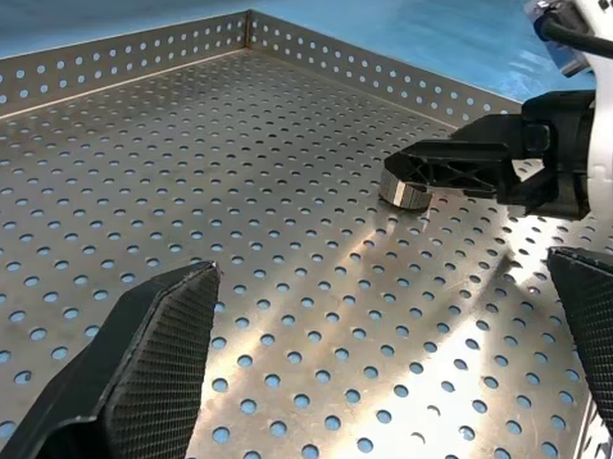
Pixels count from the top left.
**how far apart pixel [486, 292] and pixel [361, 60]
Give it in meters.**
The distance separating pixel [486, 292] and pixel [361, 60] is roughly 0.28 meters.

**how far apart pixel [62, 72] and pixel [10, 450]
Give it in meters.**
The distance separating pixel [62, 72] and pixel [10, 450] is roughly 0.39 meters.

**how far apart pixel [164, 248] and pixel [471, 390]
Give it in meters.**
The distance separating pixel [164, 248] and pixel [471, 390] is roughly 0.17 meters.

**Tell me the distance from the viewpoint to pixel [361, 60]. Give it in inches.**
From where the picture was taken, pixel [361, 60] is about 18 inches away.

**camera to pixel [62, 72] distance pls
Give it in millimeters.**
Along the camera's viewing axis, pixel [62, 72] is 386 millimeters out.

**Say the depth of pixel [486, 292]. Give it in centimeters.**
Along the camera's viewing axis, pixel [486, 292] is 26 centimeters out.

